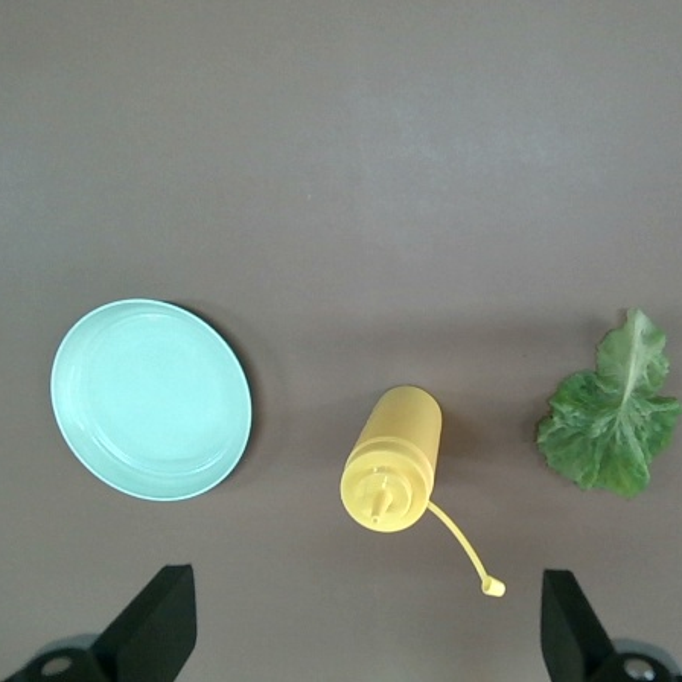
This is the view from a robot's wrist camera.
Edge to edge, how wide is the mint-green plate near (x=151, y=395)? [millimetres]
199 millimetres
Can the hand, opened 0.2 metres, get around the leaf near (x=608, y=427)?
yes
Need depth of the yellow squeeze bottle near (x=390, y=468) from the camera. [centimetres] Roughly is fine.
39 centimetres
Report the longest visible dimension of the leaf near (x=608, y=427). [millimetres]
151 millimetres
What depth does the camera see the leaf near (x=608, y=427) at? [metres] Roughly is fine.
0.53 metres
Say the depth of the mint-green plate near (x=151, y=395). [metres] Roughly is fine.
0.57 metres
